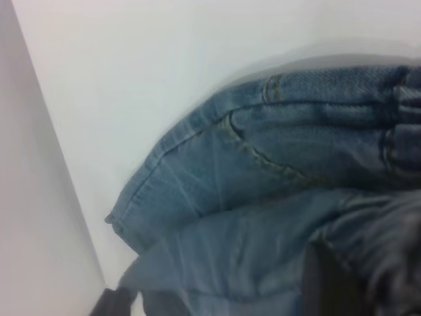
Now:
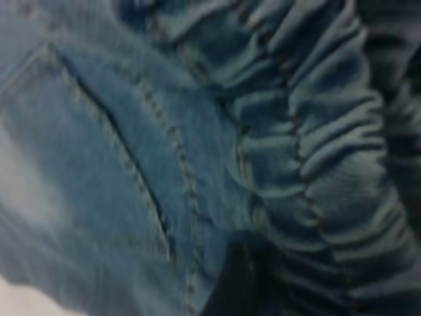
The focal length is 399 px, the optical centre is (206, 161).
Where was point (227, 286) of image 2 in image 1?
on the gripper
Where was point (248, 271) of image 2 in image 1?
on the gripper
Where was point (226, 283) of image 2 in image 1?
on the gripper
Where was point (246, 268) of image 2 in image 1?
on the gripper
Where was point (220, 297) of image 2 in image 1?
on the gripper
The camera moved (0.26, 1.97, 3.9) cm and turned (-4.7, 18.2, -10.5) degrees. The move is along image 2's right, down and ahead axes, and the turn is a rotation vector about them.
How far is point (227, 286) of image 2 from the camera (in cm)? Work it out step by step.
In image 1: it moves with the camera, so can't triangulate
Estimated depth ≈ 9.7 cm
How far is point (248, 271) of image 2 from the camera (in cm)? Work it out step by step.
In image 1: it moves with the camera, so can't triangulate
Estimated depth ≈ 10.5 cm
